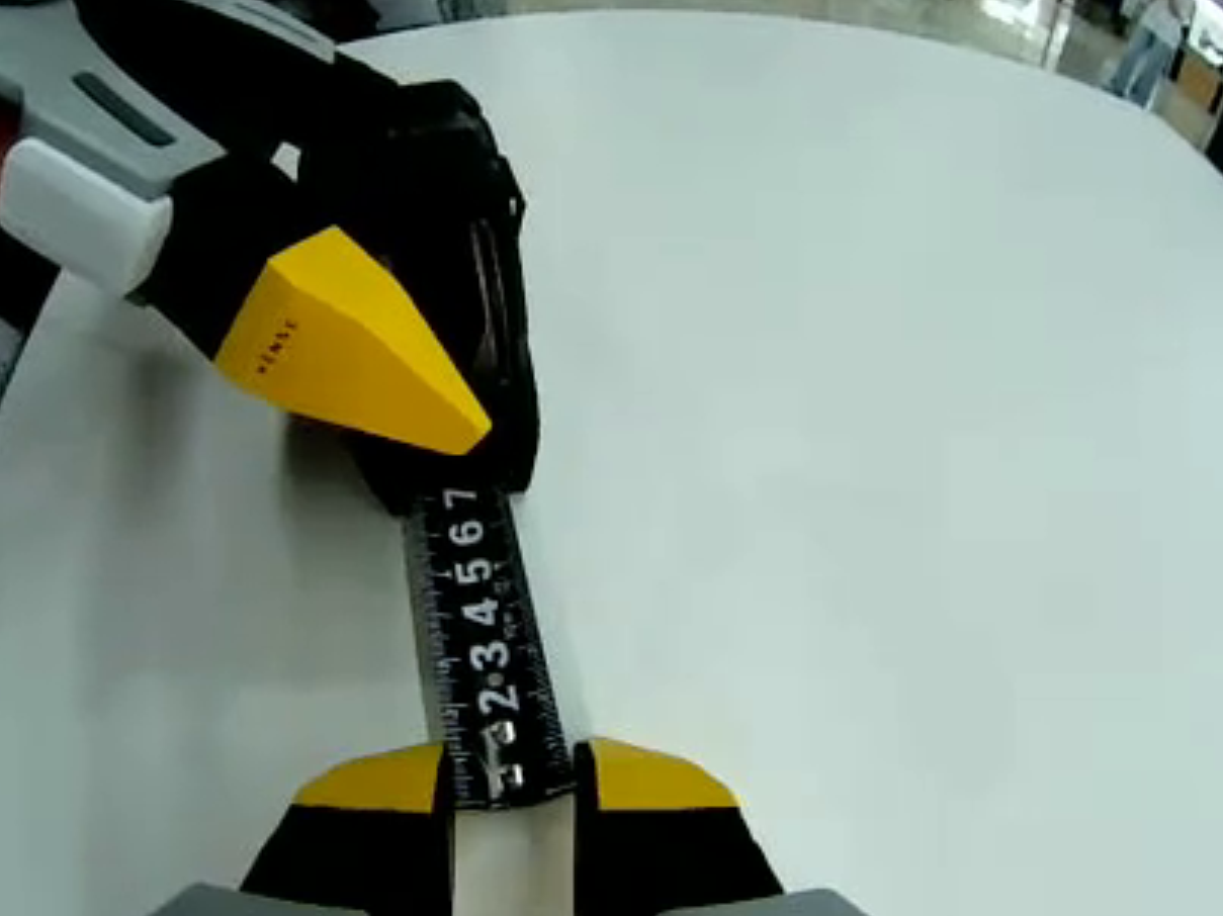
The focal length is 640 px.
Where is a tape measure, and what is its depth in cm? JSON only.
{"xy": [493, 699], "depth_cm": 11.2}
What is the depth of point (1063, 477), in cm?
15.2
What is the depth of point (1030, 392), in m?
0.173
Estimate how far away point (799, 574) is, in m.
0.144
